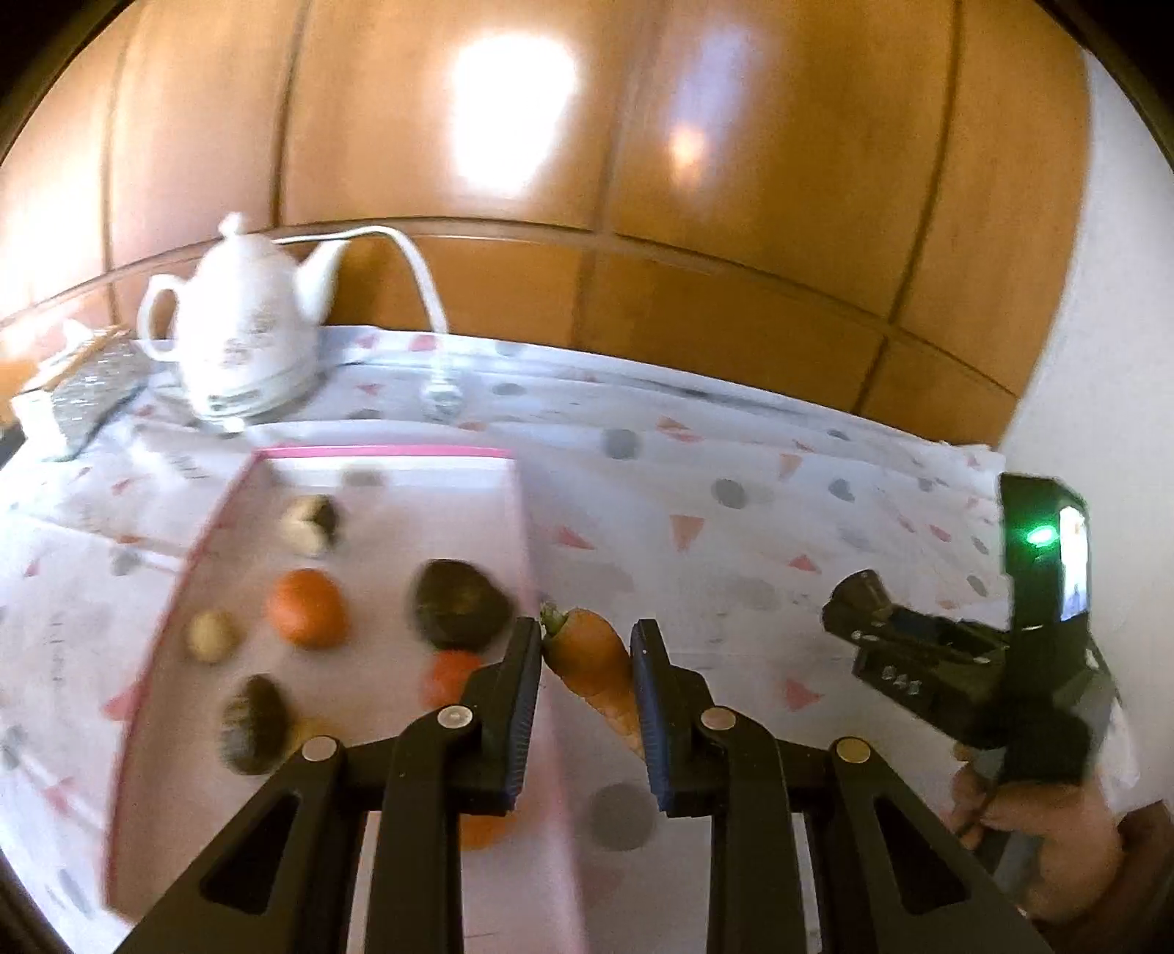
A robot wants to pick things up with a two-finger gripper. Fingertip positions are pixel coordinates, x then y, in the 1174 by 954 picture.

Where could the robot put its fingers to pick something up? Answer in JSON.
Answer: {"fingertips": [[264, 649], [368, 605]]}

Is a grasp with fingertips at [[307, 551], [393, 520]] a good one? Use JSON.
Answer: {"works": false, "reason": "finger_hits_object"}

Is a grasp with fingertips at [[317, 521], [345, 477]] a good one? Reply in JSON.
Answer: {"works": false, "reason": "finger_hits_object"}

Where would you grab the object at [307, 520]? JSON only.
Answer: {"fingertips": [[272, 551], [359, 525]]}

